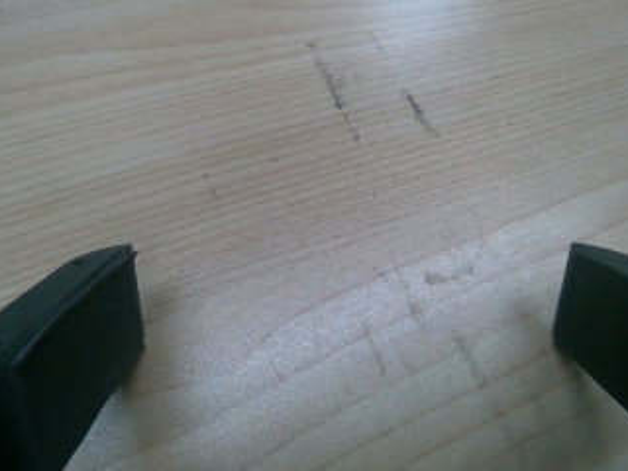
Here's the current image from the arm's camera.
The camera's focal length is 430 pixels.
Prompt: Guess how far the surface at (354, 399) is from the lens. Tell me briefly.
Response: The depth of the surface at (354, 399) is 0.091m.

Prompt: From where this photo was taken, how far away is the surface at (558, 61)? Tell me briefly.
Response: From the lens, the surface at (558, 61) is about 0.136m away.

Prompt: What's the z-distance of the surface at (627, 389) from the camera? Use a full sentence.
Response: In this image, the depth of the surface at (627, 389) is roughly 0.072m.

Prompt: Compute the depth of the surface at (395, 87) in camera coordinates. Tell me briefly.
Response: The surface at (395, 87) lies at roughly 0.130m from the camera.

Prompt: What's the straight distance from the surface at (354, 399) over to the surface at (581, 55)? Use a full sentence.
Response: The estimated distance from the surface at (581, 55) to the surface at (354, 399) is 0.129m.

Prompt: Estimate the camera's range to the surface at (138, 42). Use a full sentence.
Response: Along the camera's viewing axis, the surface at (138, 42) is 0.137m out.

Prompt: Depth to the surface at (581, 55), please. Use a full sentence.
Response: The surface at (581, 55) has a depth from the camera of 0.137m.

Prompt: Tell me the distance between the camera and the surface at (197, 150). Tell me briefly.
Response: From the lens, the surface at (197, 150) is about 0.119m away.

